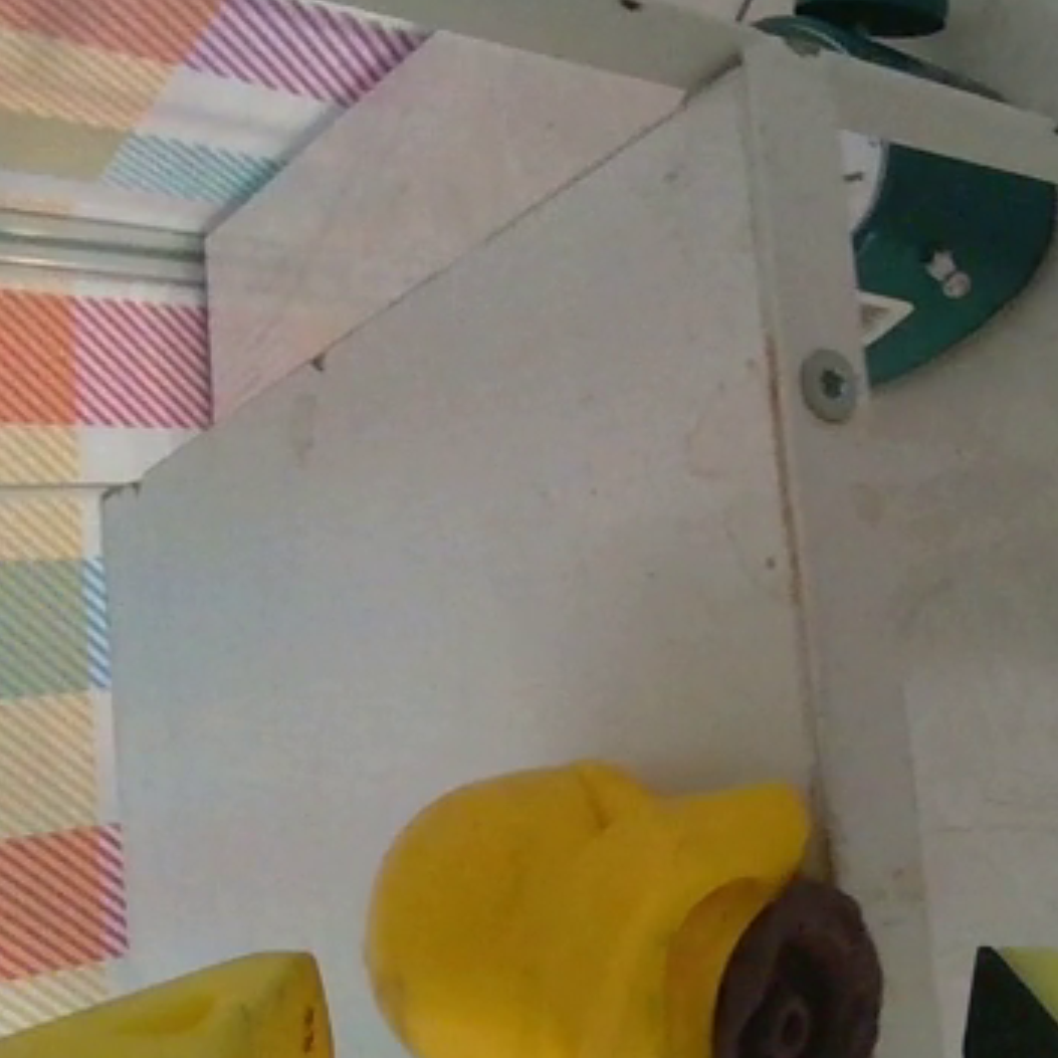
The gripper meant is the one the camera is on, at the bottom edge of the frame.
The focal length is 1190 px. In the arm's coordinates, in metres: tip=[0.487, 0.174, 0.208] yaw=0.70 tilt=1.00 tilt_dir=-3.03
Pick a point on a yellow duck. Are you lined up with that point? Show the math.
Yellow duck: pixel (568, 999)
Where the gripper would land if it went straight down: (769, 977)
Error right in the image ~ -0.017 m
Error up in the image ~ -0.004 m
Image right, in the arm's axes = (cos(yaw), sin(yaw)) = (cos(0.70), sin(0.70)) = (0.765, 0.644)
Image up, in the arm's axes = (-sin(yaw), cos(yaw)) = (-0.644, 0.765)
Move = error right * image right + error up * image up = -0.017 * (0.765, 0.644) + (-0.004) * (-0.644, 0.765) = (-0.010, -0.014) m
New position = tip + move = (0.487, 0.174) + (-0.010, -0.014) = (0.477, 0.160) m
Length of the move = sqrt((-0.010)**2 + (-0.014)**2) = 0.017 m
Lined up (within 0.02 m)? 0.017 < 0.02, so yes
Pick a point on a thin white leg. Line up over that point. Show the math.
Thin white leg: pixel (839, 592)
Where the gripper would land if it went straight down: (769, 977)
Error right in the image ~ -0.009 m (measured in the arm's xy plane; from this camera angle, the point appears right of the landing spot)
Error up in the image ~ 0.033 m
Image right, in the arm's axes = (cos(yaw), sin(yaw)) = (cos(0.70), sin(0.70)) = (0.765, 0.644)
Image up, in the arm's axes = (-sin(yaw), cos(yaw)) = (-0.644, 0.765)
Move = error right * image right + error up * image up = -0.009 * (0.765, 0.644) + 0.033 * (-0.644, 0.765) = (-0.028, 0.019) m
New position = tip + move = (0.487, 0.174) + (-0.028, 0.019) = (0.459, 0.193) m
Length of the move = sqrt((-0.028)**2 + 0.019**2) = 0.034 m
Lined up before moving (within 0.02 m)? 0.034 >= 0.02, so no
